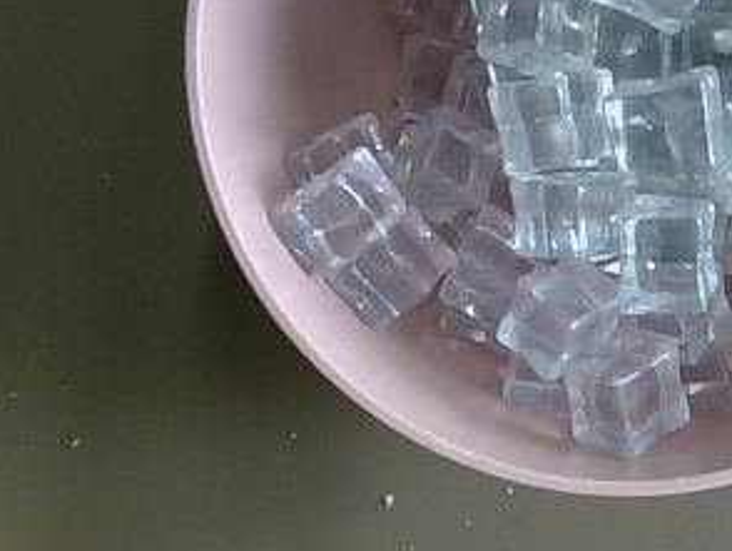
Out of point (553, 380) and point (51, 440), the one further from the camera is point (51, 440).
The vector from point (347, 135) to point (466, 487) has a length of 4.8 in.
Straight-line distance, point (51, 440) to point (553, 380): 6.6 in.
